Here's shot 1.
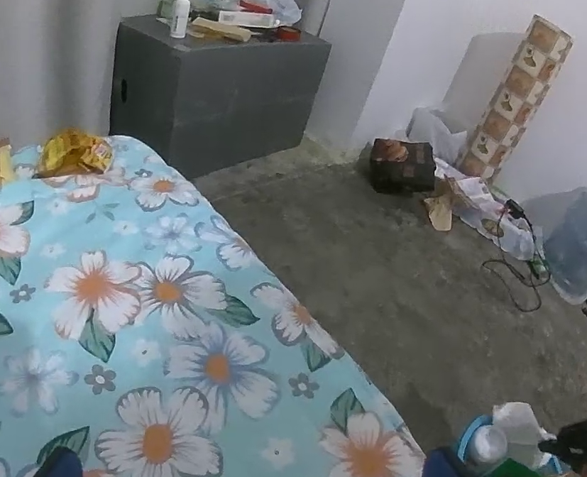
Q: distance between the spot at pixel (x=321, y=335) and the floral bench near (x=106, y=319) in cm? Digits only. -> 14.0
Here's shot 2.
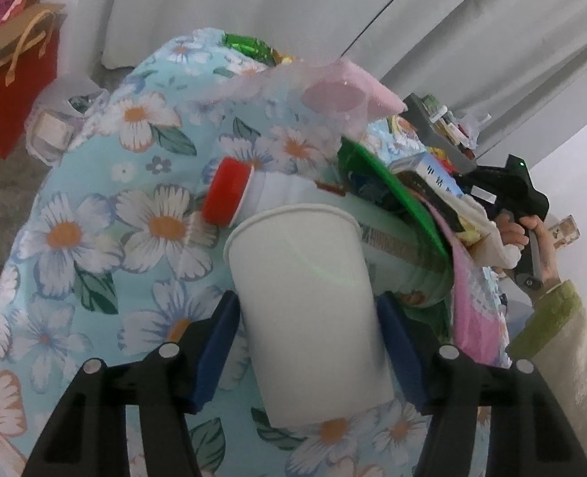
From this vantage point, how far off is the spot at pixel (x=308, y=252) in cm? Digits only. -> 10.7
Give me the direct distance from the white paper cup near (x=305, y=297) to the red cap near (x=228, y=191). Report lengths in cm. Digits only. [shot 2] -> 7.3
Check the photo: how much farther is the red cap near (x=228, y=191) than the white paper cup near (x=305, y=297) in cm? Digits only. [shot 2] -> 4.1
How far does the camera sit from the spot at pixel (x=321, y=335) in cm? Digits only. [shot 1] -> 28.6
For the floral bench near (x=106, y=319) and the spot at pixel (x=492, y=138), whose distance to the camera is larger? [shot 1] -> spot at pixel (x=492, y=138)
